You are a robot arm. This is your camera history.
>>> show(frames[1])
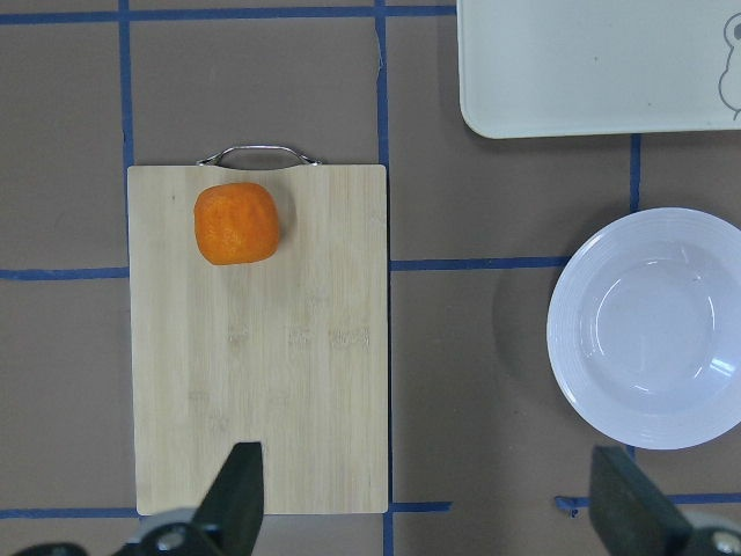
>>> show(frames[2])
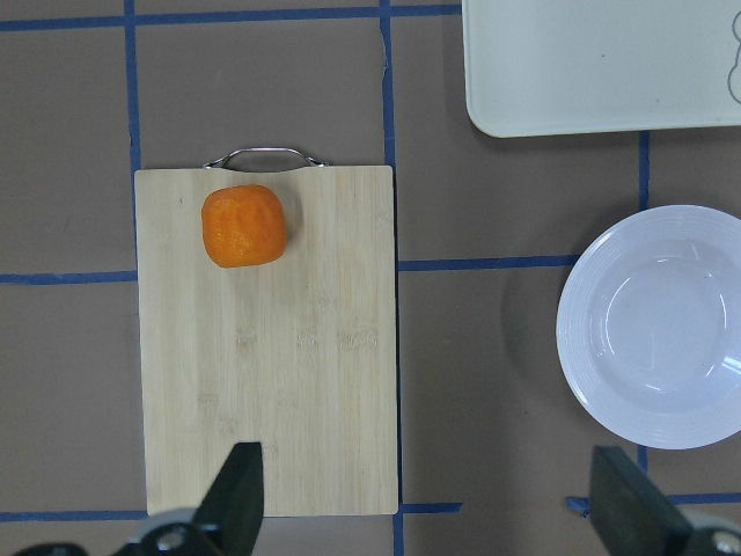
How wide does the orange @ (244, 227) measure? 6.8cm
